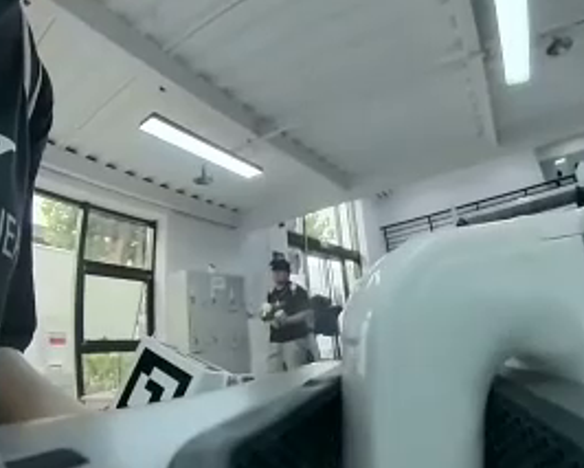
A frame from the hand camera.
Looking at this photo, is the point at x=424, y=148 or the point at x=506, y=88 farther from where the picture was taken?
Answer:
point at x=424, y=148
Hey, which is nearer the camera, the point at x=253, y=306 or the point at x=440, y=58?
Answer:
point at x=440, y=58
What margin of depth does the point at x=233, y=258 have over the point at x=211, y=284 in metres?
Answer:
1.04
What is the depth value of the point at x=257, y=9 in metres?
Answer:
1.92
how far is the point at x=211, y=284 from the point at x=233, y=258 in real life
[metres]
Answer:
1.08
